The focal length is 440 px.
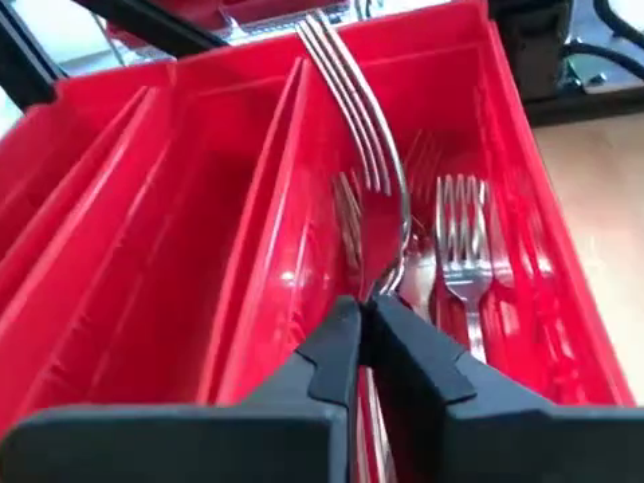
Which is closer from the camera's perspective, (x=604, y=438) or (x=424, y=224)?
(x=604, y=438)

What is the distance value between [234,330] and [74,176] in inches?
6.14

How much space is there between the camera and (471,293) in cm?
20.6

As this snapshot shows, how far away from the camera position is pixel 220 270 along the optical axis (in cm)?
28.5

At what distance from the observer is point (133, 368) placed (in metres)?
0.222

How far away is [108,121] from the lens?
33.4 centimetres

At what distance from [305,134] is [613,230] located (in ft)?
0.603

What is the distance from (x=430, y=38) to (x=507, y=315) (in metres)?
0.170

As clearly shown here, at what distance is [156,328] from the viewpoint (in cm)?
24.1

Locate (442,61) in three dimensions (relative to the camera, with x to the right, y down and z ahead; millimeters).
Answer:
(74, -111, 266)

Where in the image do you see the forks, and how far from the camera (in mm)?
(466, 260), 215 mm

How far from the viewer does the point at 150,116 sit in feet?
0.882

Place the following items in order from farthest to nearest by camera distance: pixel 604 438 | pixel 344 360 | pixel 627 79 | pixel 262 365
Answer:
1. pixel 627 79
2. pixel 262 365
3. pixel 344 360
4. pixel 604 438

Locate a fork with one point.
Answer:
(361,122)

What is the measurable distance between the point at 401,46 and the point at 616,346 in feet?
0.659

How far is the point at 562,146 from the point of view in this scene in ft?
0.979

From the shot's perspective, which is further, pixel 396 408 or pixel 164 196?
pixel 164 196

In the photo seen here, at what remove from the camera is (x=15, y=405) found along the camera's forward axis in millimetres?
164

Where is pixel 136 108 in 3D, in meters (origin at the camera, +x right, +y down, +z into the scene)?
(-0.118, -0.085, 0.278)
